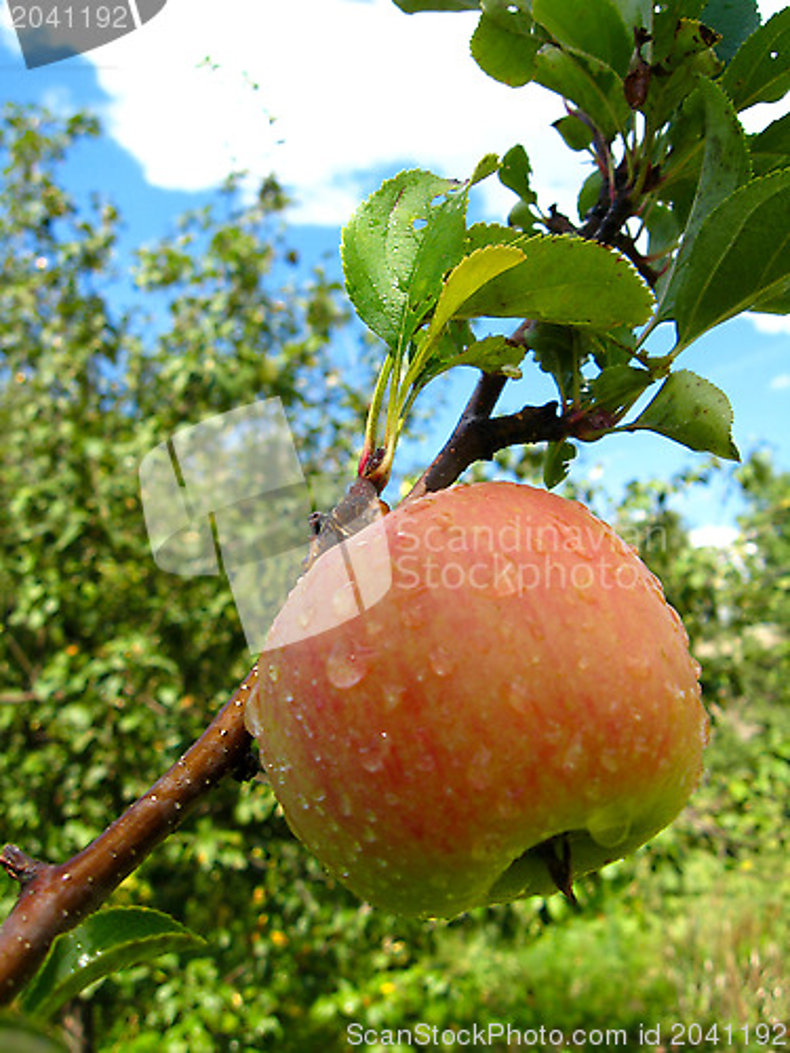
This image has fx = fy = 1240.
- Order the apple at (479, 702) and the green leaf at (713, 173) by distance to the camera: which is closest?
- The apple
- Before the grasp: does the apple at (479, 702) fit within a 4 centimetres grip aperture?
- No
